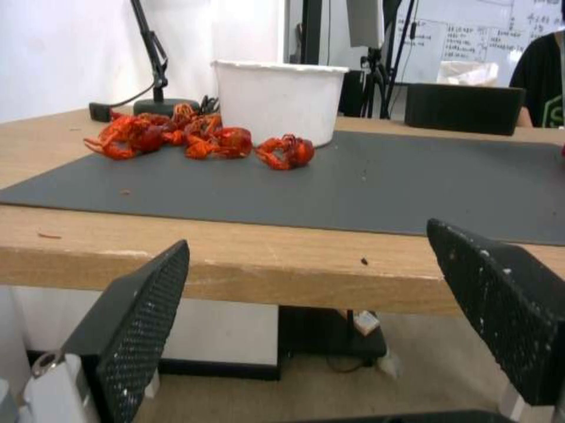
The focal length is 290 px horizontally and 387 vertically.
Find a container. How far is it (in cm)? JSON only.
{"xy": [269, 98], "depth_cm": 39.2}
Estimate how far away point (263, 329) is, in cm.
102.8
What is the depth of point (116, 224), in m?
0.219
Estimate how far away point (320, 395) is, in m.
1.037
